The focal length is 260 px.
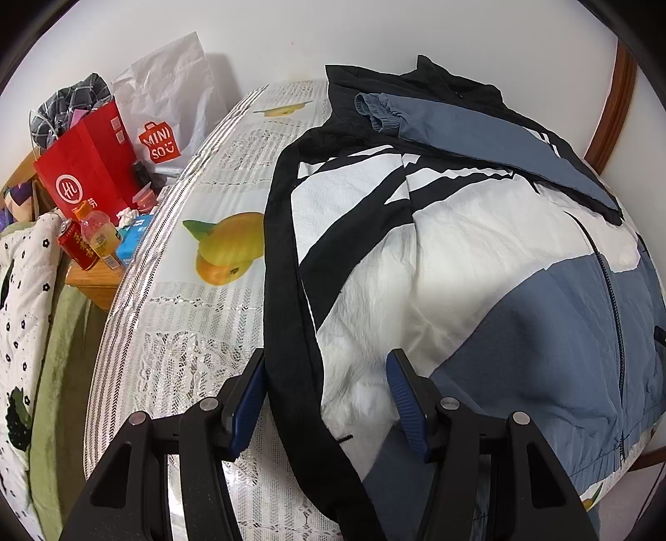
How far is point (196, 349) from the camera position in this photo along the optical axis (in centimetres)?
11.6

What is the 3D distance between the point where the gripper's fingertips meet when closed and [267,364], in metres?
0.038

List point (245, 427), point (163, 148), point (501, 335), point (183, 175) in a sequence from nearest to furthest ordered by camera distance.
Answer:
point (245, 427), point (501, 335), point (183, 175), point (163, 148)

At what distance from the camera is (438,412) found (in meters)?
0.070

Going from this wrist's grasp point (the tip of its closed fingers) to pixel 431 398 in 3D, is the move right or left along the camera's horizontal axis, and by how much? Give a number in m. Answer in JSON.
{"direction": "right", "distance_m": 0.035}

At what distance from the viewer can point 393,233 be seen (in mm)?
138

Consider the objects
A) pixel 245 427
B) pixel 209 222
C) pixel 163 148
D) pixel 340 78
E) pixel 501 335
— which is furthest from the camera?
pixel 163 148

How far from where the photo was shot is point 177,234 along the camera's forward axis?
159mm

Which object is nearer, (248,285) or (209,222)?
(248,285)

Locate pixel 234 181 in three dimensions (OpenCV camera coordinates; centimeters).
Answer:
(-7.7, -8.7, 18.9)

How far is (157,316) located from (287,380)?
9.1cm

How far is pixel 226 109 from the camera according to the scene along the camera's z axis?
410 mm

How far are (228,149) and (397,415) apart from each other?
0.877ft

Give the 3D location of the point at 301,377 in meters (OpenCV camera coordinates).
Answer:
(-0.011, 0.036, 0.098)

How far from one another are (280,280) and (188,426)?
0.076m

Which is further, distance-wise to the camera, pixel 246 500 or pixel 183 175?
pixel 183 175

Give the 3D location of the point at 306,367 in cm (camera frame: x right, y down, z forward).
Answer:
(-0.9, 3.2, 9.9)

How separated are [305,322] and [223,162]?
189 millimetres

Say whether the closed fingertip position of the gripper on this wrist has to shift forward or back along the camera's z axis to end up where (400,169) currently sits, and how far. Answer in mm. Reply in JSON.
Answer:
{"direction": "forward", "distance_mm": 46}

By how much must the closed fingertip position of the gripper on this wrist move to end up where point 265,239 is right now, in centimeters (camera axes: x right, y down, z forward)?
(-3.4, -6.1, 0.7)

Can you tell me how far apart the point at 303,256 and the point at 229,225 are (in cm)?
7.4

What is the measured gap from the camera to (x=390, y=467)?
8.5 cm

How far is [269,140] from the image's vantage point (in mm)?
226

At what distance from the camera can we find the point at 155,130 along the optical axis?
1.109 ft

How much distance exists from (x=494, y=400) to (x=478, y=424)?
54 millimetres

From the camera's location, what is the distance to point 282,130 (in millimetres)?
238

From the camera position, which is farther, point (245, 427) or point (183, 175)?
point (183, 175)
